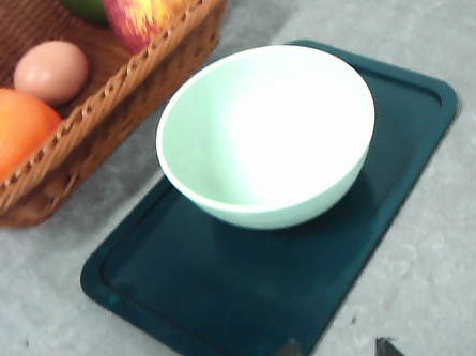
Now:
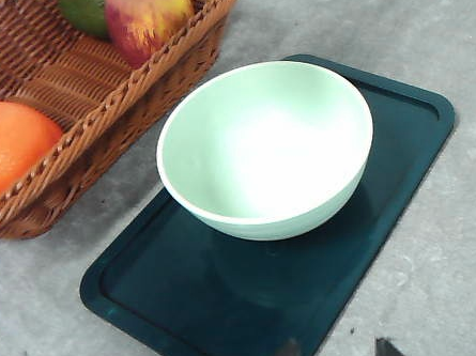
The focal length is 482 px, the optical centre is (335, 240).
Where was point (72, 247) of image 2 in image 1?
[72, 236]
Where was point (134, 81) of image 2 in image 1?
[133, 67]
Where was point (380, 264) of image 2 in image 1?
[381, 253]
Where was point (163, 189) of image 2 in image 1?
[163, 177]
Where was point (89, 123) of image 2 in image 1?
[88, 110]
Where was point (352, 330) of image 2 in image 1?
[354, 319]
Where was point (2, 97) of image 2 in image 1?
[1, 84]
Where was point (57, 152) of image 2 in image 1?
[56, 139]
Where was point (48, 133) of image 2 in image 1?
[47, 120]
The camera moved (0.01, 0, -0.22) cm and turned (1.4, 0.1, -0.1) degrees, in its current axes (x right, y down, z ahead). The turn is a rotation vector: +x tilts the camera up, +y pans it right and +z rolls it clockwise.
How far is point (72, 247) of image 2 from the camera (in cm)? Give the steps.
In image 1: (72, 236)
Lens distortion: small
Corrected for the turn = (72, 236) rotated by (-1.4, -0.1, 0.1) degrees = (71, 247)
Parallax in x = 71 - 72 = -1 px, too small to triangulate
Depth by eye ~ 34.2 cm
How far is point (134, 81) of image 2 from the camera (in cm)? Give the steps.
In image 1: (133, 67)
Lens distortion: small
Corrected for the turn = (133, 67) rotated by (-1.4, -0.1, 0.1) degrees = (134, 80)
Parallax in y = 80 - 81 = -1 px, too small to triangulate
Depth by eye ~ 33.5 cm
